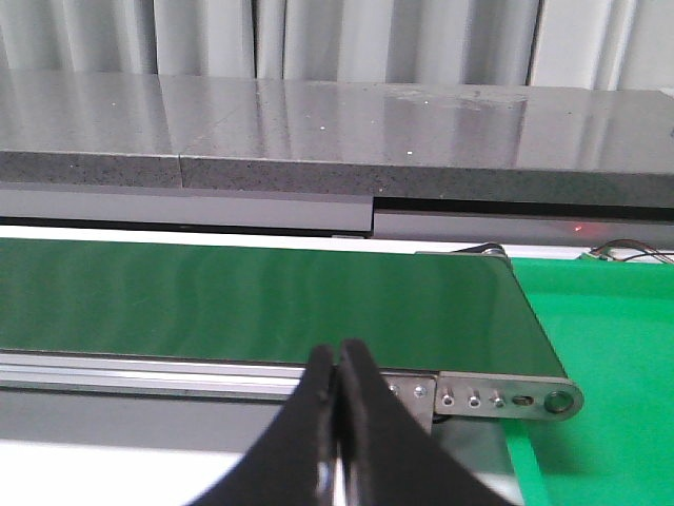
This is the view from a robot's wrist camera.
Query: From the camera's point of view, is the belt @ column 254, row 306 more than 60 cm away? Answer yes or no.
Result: no
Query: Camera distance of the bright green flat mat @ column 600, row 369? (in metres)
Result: Approximately 0.409 m.
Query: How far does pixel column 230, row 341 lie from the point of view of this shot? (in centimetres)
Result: Maybe 32.2 cm.
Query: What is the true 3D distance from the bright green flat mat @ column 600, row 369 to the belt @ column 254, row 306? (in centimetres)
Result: Estimated: 27.4 cm.
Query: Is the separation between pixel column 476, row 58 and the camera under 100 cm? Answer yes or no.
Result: no
